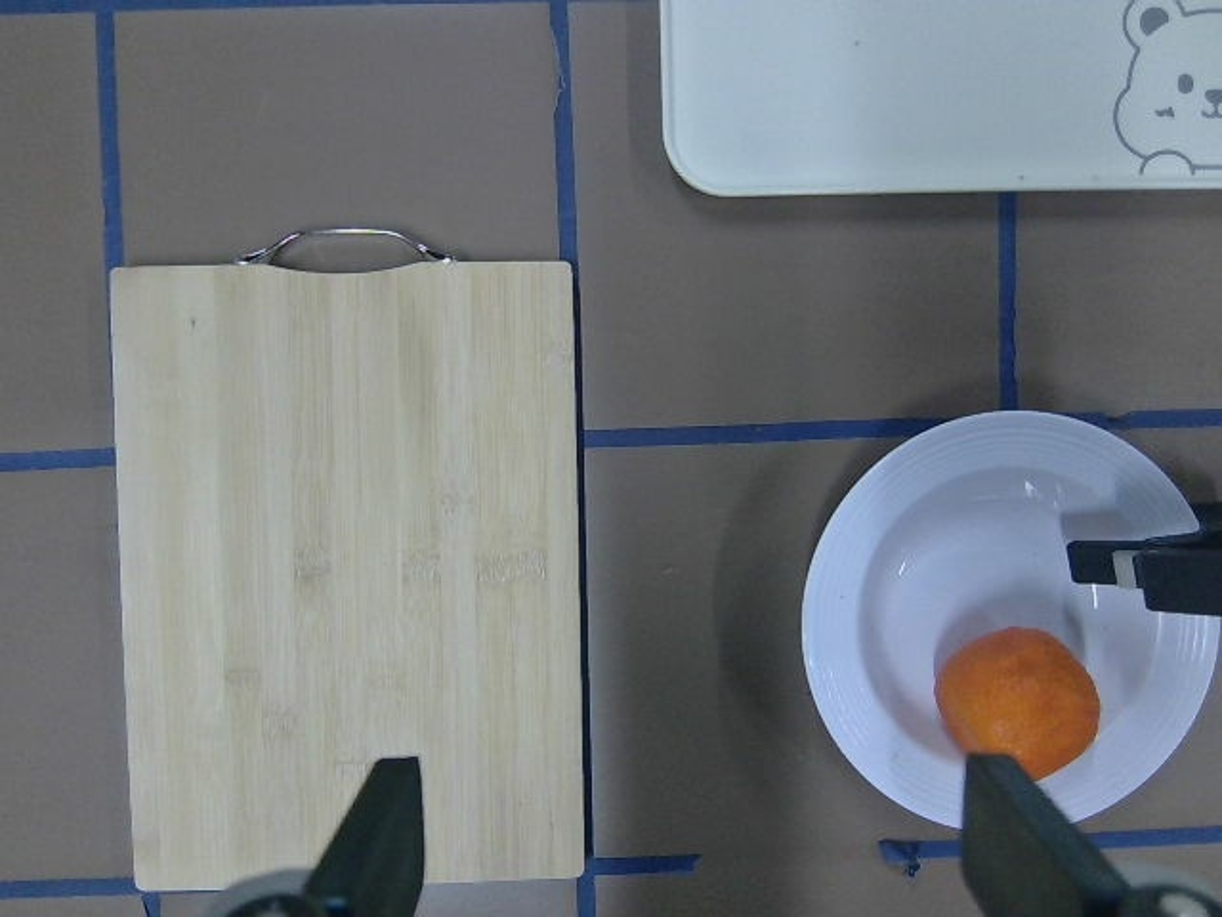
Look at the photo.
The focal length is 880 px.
**I want a half-size crop that includes the orange @ (x=1016, y=696). Which half do I discard, left or right? Answer in JSON.**
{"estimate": "left"}

**Which vertical line of a 3x3 composition grid lies closer to the orange @ (x=1016, y=696): left or right? Answer in JSON.**
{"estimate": "right"}

